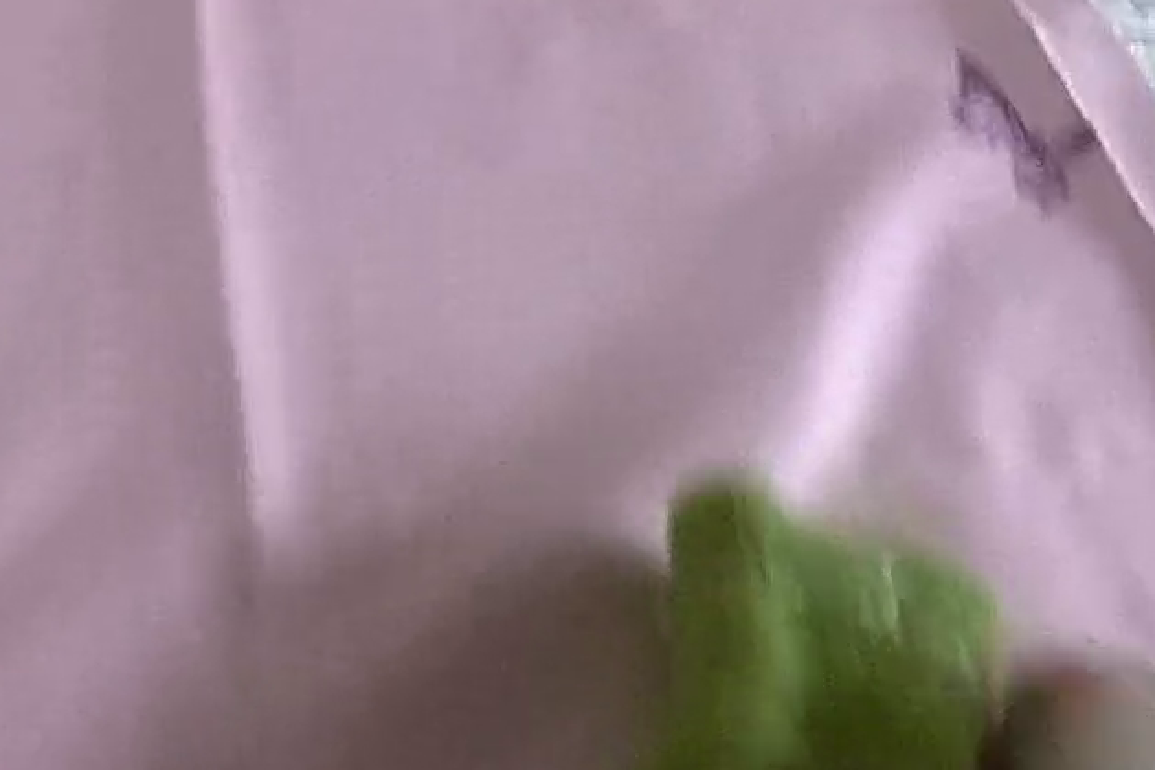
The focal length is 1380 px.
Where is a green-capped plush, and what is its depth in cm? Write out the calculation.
Location: (825, 664)
Opposite edges: (666, 712), (977, 757)
Span in pixels = sqrt((977 - 666)^2 + (757 - 712)^2) = 314 px
Physical span ≈ 4.6 cm
Depth = focal length * physical span / span in pixels = 1380 * 4.6 / 314 = 20.2 cm
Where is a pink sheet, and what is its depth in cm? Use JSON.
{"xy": [142, 215], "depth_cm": 24.5}
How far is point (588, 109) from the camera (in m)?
0.307
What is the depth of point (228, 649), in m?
0.205
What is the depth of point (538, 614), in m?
0.228
